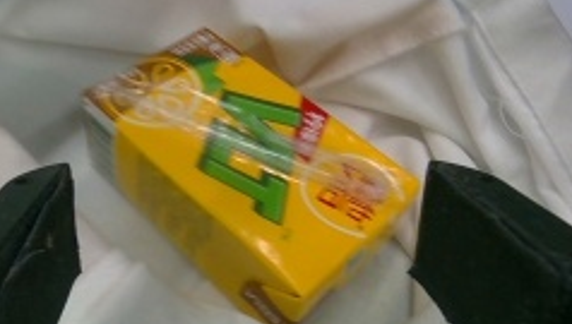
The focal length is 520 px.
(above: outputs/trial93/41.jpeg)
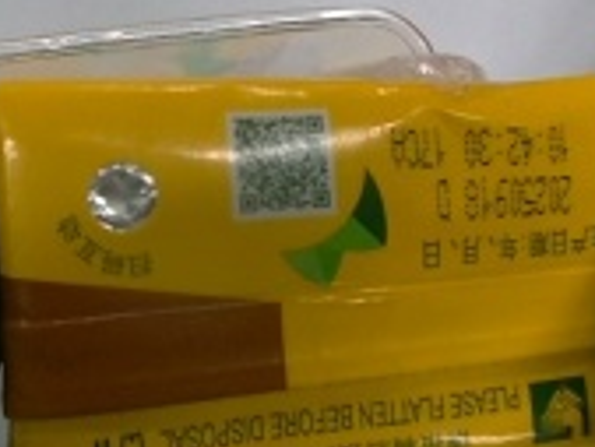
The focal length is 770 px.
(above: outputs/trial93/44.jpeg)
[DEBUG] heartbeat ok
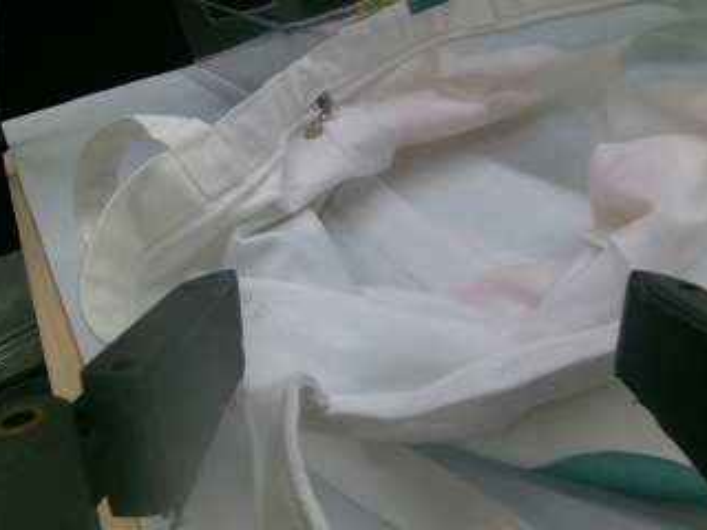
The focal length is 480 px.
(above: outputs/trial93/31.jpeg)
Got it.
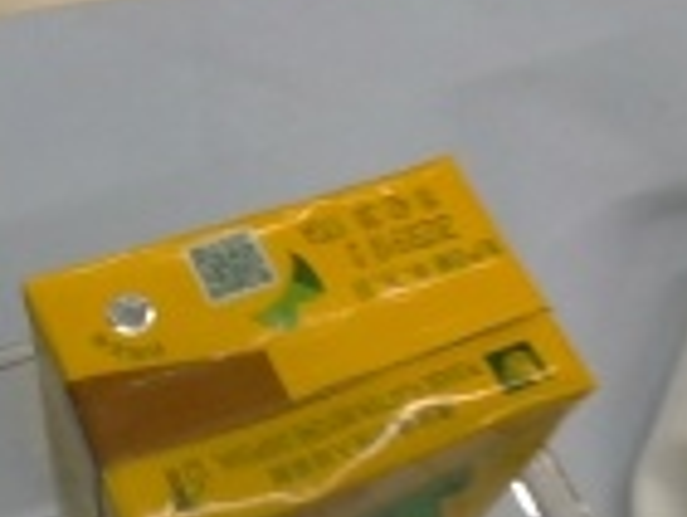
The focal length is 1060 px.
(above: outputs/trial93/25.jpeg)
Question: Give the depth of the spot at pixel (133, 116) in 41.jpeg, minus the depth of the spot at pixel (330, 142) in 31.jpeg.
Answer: -3.8 inches

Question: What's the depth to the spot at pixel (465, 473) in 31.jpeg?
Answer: Approximately 6.3 inches

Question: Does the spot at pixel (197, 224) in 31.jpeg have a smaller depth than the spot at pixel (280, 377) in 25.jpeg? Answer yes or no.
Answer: No

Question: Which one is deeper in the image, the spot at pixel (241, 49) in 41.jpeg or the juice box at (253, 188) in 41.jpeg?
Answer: The spot at pixel (241, 49) in 41.jpeg

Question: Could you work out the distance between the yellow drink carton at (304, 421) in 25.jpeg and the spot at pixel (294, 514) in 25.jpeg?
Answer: Approximately 0.4 inches

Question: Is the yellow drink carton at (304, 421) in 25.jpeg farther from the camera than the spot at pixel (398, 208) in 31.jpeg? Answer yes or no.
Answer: No

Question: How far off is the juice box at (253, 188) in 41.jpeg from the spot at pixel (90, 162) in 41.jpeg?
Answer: Approximately 3.1 inches

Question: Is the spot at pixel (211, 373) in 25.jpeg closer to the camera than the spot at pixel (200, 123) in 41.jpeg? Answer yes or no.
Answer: Yes

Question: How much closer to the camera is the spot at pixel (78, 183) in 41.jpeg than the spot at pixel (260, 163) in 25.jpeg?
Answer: 3.8 inches

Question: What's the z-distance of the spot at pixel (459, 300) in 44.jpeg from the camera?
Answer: Approximately 3.3 inches

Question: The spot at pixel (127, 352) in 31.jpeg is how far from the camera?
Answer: Approximately 2.8 inches

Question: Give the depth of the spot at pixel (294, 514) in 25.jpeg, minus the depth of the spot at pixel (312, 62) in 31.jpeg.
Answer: -6.3 inches

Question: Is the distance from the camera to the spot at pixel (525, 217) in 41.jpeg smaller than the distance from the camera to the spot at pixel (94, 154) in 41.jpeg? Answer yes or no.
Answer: Yes

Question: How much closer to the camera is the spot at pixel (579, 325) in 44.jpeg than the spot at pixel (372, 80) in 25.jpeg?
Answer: 9.1 inches

